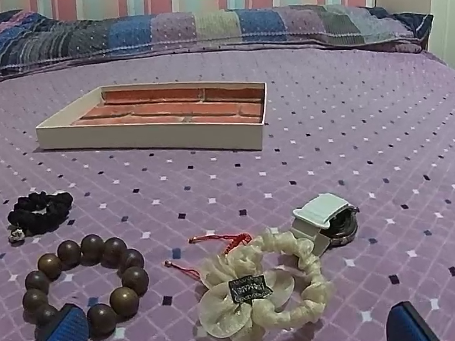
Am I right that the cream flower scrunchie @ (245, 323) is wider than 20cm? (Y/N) N.
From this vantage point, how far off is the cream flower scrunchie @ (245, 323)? 20.7cm.
